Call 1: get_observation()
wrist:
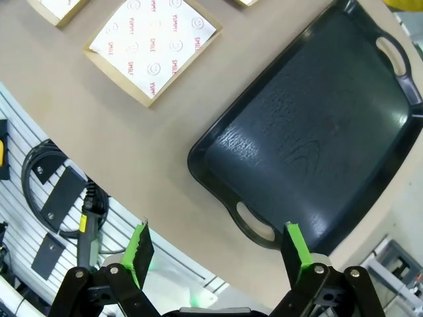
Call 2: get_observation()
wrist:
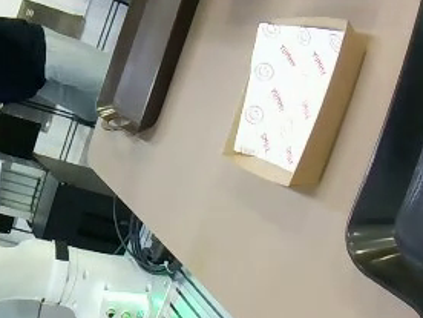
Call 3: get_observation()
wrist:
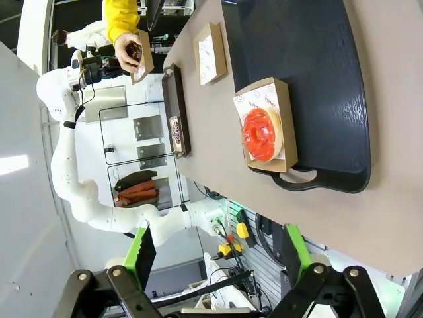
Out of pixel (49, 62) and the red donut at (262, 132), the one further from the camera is pixel (49, 62).
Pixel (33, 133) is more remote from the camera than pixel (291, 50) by 105.2 inches.
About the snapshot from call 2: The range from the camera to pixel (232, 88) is 25.4 inches.
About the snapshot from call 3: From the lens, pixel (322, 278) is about 3.3 inches away.
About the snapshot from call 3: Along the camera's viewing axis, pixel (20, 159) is 96.0 inches out.
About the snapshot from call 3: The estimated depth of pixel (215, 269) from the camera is 47.1 inches.
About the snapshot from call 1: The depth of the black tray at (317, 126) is 13.1 inches.
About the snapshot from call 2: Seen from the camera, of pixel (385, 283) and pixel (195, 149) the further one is pixel (195, 149).
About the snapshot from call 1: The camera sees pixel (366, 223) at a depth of 15.1 inches.
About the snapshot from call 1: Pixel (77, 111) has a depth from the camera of 12.0 inches.
